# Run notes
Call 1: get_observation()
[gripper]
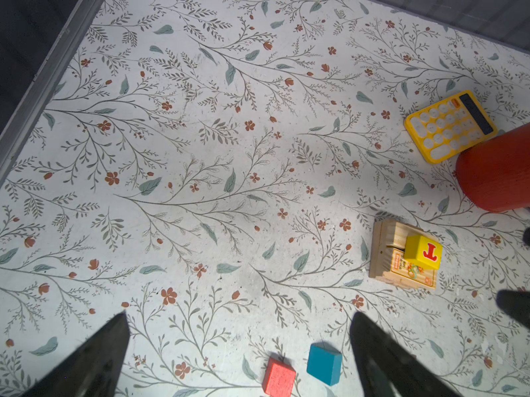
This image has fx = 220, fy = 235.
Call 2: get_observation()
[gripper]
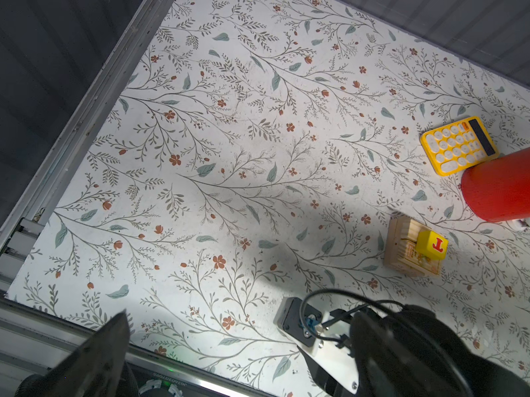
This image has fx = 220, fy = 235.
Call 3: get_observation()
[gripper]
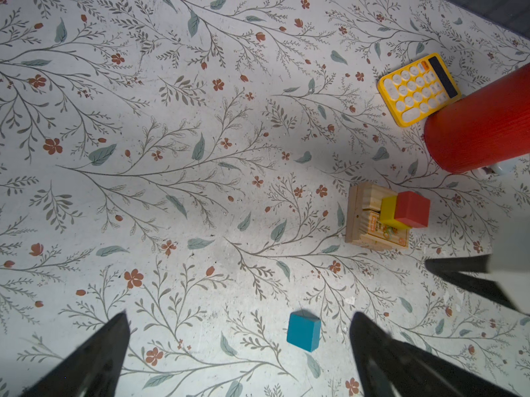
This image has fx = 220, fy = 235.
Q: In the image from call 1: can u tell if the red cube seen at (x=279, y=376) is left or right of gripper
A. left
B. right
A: B
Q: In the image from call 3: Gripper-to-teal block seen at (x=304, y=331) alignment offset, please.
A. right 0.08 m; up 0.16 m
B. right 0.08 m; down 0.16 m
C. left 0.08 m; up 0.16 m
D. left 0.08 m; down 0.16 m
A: B
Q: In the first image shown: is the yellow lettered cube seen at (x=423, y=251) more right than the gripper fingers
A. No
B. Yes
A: B
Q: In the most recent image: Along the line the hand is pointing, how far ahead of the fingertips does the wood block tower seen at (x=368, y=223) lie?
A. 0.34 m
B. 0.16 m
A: B
